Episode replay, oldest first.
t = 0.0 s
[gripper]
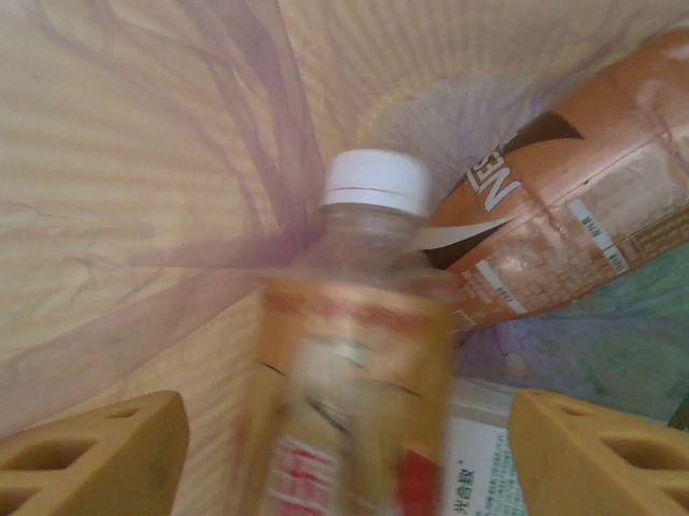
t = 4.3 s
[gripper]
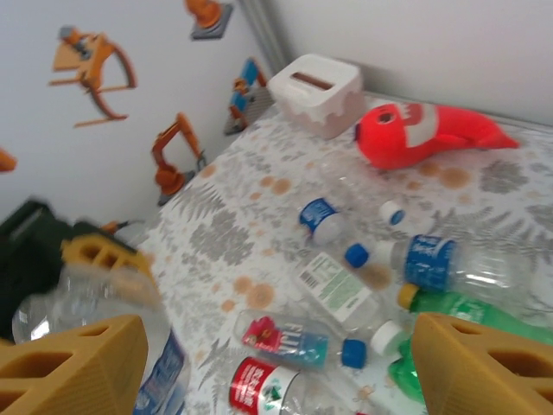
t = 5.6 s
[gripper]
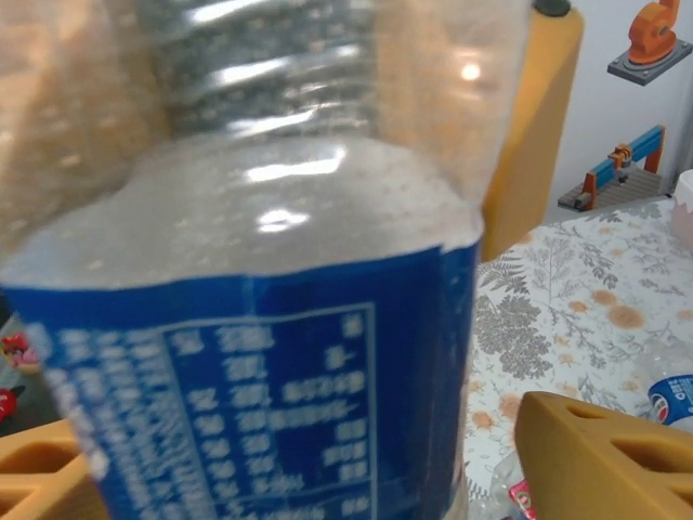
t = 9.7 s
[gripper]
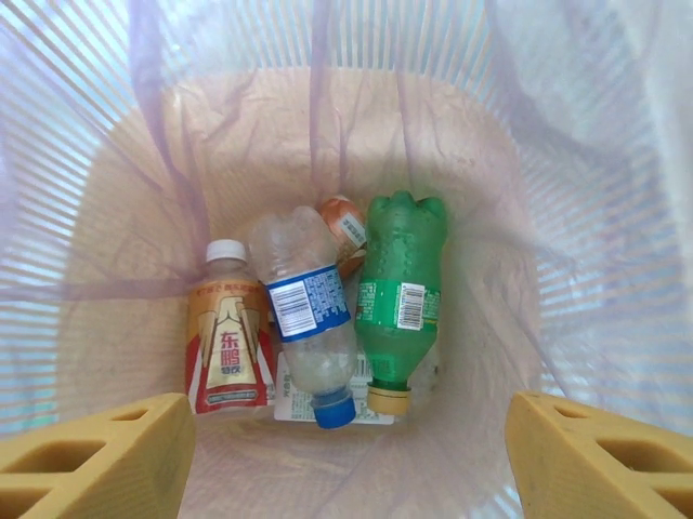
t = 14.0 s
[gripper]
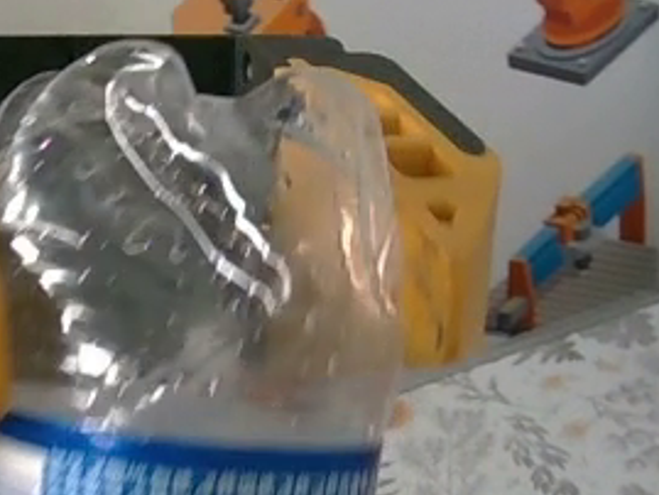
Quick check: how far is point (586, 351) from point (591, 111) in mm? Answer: 196 mm.
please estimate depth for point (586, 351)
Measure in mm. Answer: 816 mm.
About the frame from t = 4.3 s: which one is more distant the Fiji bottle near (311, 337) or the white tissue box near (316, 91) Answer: The white tissue box.
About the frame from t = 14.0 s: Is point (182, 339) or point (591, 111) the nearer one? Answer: Point (182, 339).
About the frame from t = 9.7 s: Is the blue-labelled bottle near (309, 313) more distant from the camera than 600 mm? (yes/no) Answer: No.
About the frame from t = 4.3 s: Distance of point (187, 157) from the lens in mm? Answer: 845 mm.
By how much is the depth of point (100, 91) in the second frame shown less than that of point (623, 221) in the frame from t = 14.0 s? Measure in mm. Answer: 240 mm.
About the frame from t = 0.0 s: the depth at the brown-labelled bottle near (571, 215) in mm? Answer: 124 mm.
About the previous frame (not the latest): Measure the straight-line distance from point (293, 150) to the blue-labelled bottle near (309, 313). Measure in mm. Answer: 118 mm.
